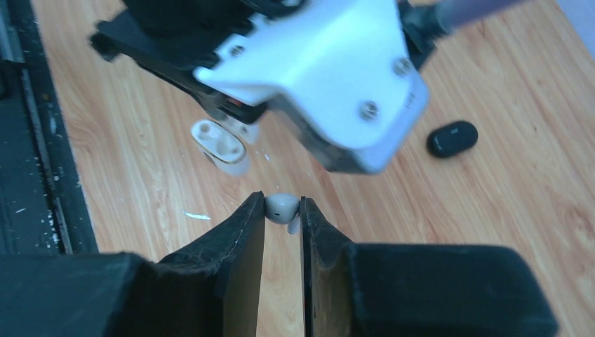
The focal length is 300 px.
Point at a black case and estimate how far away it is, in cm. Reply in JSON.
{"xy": [453, 138], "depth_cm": 36.5}
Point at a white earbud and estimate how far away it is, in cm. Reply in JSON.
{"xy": [281, 206], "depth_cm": 14.1}
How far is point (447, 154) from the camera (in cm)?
36.6
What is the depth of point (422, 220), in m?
0.364
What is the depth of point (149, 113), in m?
0.368
